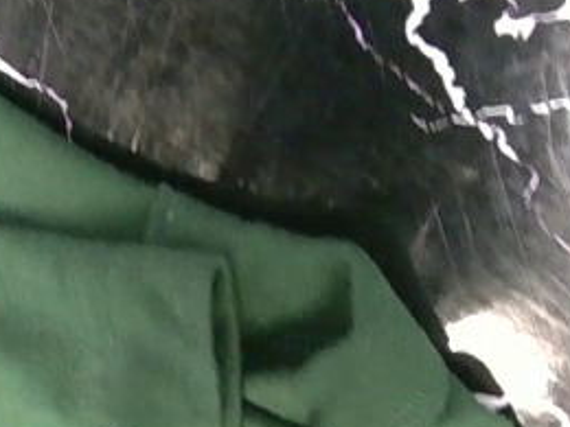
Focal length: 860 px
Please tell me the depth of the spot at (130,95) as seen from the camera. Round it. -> ~14 cm
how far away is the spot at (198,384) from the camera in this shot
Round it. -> ~15 cm
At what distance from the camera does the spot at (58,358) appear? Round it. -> ~15 cm
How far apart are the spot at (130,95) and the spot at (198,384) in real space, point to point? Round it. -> ~5 cm
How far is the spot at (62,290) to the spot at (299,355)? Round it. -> ~4 cm
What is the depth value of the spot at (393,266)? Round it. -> ~14 cm
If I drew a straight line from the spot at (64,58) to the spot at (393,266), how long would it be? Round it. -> ~6 cm
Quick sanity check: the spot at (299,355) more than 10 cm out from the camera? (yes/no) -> Yes
